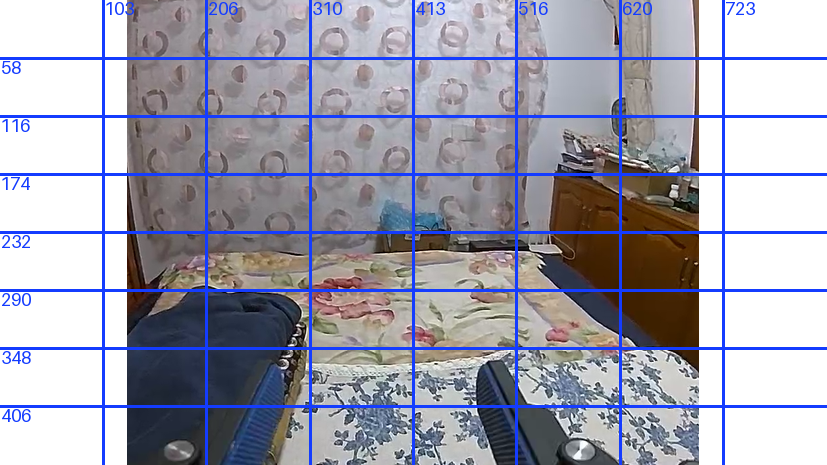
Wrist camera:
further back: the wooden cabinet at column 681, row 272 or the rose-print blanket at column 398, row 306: The wooden cabinet.
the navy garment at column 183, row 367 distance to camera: 0.3 m.
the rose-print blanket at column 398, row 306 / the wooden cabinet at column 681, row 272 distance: 1.2 m.
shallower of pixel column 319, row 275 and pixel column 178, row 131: Pixel column 319, row 275.
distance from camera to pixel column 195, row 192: 2.0 m.
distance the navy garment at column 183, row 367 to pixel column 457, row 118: 2.1 m.
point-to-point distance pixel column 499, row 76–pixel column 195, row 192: 1.7 m.
